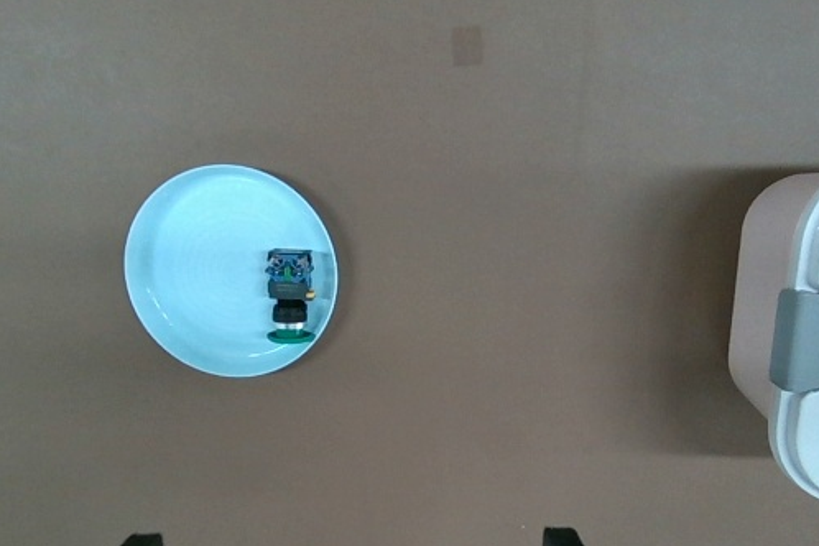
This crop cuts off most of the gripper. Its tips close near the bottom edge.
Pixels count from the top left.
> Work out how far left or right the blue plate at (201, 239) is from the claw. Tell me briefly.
Maybe 162 millimeters left.
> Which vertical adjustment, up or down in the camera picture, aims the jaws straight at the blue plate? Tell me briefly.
Up, as the camera sees it.
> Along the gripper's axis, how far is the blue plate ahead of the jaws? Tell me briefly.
Looks like 400 millimeters.
